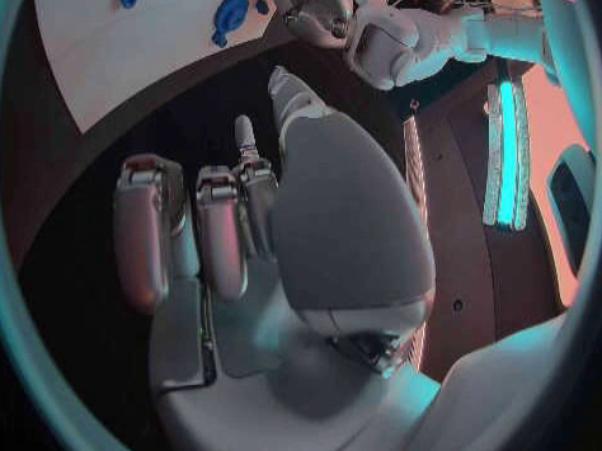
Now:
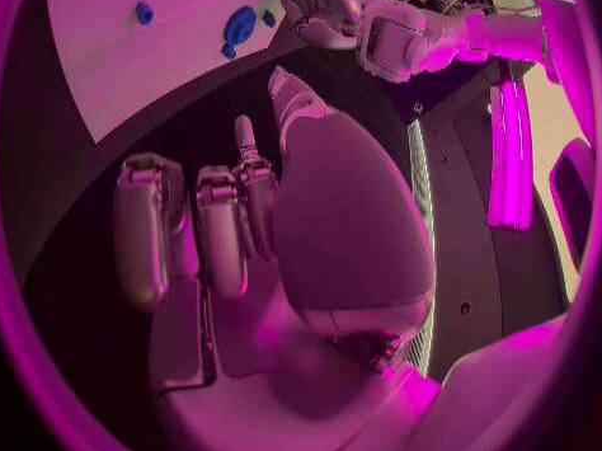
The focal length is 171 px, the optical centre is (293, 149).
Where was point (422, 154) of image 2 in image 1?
[417, 152]
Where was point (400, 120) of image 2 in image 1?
[396, 116]
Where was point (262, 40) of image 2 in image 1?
[254, 28]
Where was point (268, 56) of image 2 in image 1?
[260, 47]
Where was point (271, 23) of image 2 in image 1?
[264, 11]
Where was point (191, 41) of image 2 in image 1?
[180, 27]
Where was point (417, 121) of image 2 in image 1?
[413, 118]
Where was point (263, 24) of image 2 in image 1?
[256, 12]
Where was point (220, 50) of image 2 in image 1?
[210, 37]
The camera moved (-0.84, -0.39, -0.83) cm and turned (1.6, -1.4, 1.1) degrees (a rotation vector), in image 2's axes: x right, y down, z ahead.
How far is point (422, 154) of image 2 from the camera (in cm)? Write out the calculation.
Same point in image 1: (417, 152)
Lens distortion: too large to triangulate
Estimated depth: about 190.1 cm
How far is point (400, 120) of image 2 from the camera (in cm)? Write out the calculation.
Same point in image 1: (396, 116)
Lens distortion: too large to triangulate
Estimated depth: about 230.8 cm
